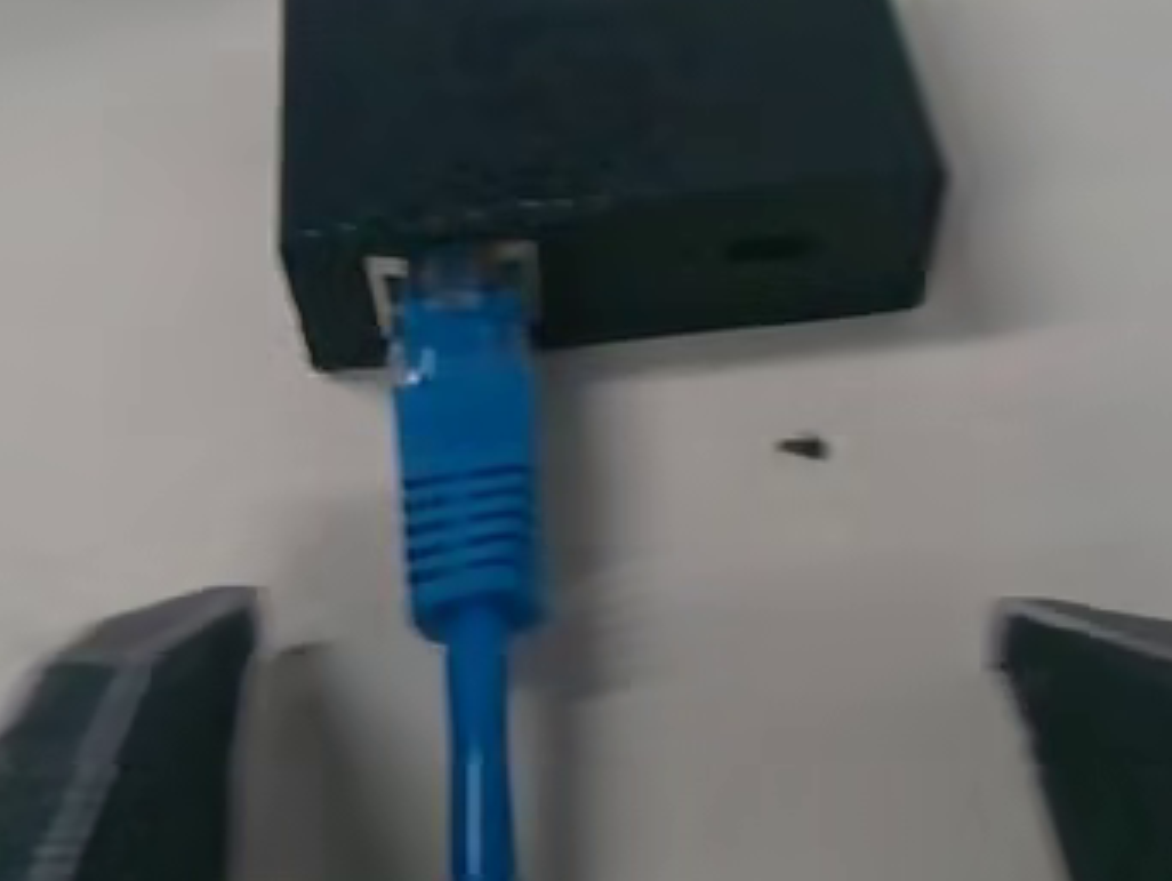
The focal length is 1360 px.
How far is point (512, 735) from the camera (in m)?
0.10
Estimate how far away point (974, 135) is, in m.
0.13
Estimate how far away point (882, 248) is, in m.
0.12
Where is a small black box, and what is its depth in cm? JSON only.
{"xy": [645, 77], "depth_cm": 11.5}
